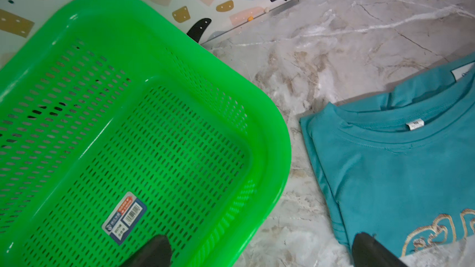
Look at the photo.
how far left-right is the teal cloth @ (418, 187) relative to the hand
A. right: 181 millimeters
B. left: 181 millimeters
A.
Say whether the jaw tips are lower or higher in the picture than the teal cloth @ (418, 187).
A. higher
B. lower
B.
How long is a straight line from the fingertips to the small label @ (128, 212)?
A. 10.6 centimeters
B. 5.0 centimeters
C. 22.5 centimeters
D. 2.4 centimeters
C.
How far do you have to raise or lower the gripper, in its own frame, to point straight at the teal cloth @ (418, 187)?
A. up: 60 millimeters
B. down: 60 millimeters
B.
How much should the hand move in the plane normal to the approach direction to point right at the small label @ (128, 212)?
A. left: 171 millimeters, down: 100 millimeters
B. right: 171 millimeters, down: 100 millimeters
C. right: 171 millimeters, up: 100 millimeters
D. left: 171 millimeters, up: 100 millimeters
A.
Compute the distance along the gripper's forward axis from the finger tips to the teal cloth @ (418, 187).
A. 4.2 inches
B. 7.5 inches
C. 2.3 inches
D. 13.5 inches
A.
